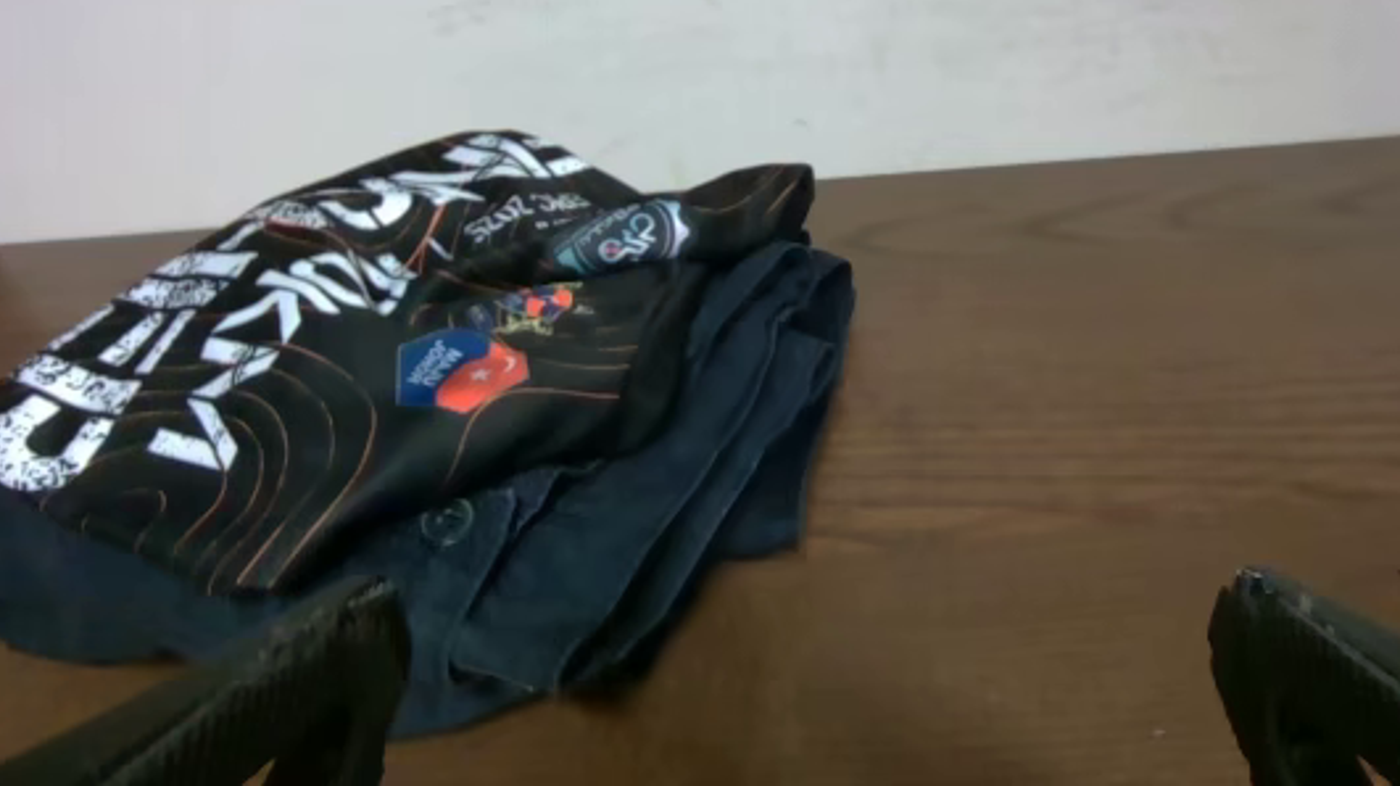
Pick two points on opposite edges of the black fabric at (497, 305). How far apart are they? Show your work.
Actual size ≈ 28.1 cm
Edges: (22, 498), (809, 180)
Apparent size = √((809 − 22)² + (498 − 180)²) = 849 px
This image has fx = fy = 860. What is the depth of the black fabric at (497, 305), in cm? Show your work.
Distance = focal length × actual size / apparent size = 860 × 28.1 / 849 = 28.5 cm
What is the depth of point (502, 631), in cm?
22.4
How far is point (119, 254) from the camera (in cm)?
57.2
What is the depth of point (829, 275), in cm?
40.9
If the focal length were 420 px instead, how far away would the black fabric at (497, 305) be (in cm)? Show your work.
Distance = focal length × actual size / apparent size = 420 × 28.1 / 849 = 13.9 cm
